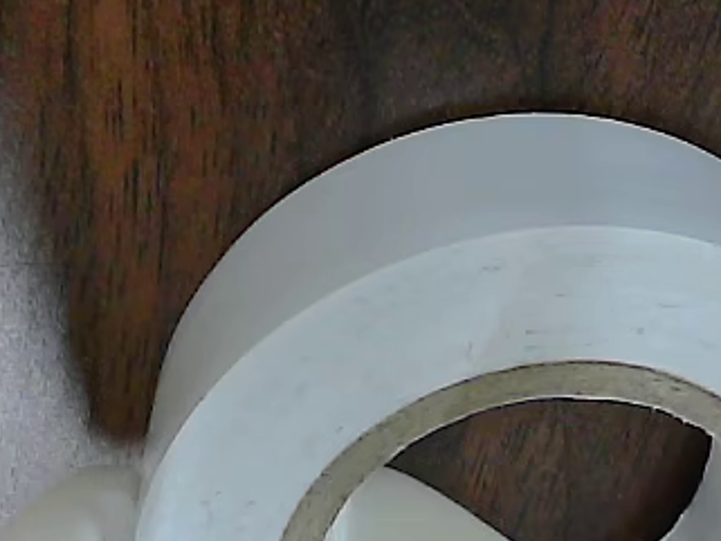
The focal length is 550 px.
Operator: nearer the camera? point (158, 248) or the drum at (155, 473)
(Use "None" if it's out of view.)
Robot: None
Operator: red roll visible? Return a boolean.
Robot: False
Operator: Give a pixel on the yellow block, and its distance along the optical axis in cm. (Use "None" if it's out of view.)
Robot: None
